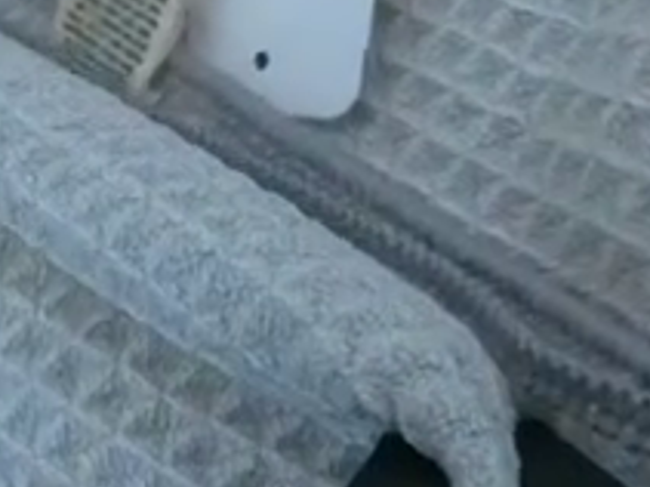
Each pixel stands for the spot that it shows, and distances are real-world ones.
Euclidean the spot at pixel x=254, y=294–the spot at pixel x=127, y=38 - 8cm
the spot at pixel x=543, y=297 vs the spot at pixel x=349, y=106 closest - the spot at pixel x=543, y=297
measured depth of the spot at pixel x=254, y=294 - 11cm
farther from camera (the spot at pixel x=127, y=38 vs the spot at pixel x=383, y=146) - the spot at pixel x=127, y=38
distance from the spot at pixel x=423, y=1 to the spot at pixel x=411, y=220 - 3cm
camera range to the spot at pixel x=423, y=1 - 15cm
